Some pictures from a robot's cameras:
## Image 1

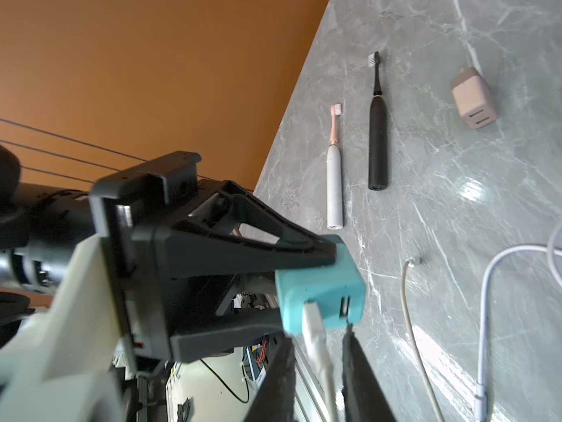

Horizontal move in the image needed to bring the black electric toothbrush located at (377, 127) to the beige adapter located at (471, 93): right.
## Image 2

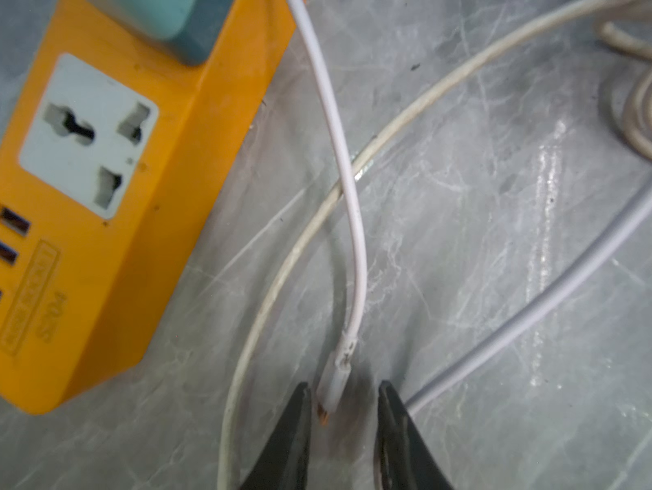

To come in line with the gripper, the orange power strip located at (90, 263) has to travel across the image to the right.
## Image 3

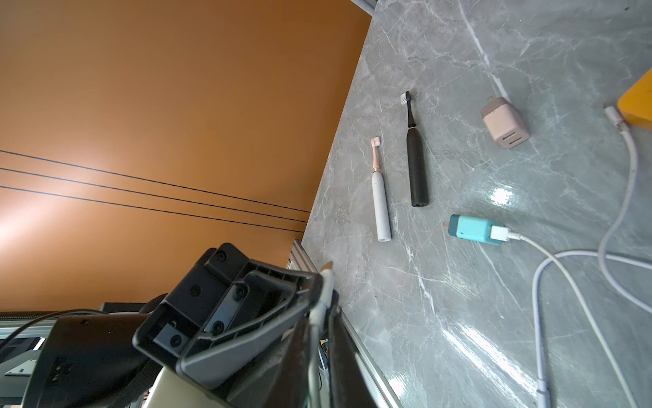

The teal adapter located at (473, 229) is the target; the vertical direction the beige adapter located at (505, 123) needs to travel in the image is down.
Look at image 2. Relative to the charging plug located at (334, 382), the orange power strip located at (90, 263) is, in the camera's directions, 7.0 centimeters to the left, 4.2 centimeters up and 1.9 centimeters back.
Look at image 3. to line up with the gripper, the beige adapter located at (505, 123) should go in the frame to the left.
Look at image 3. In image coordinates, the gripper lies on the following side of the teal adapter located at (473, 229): left.
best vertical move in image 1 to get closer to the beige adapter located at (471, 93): up
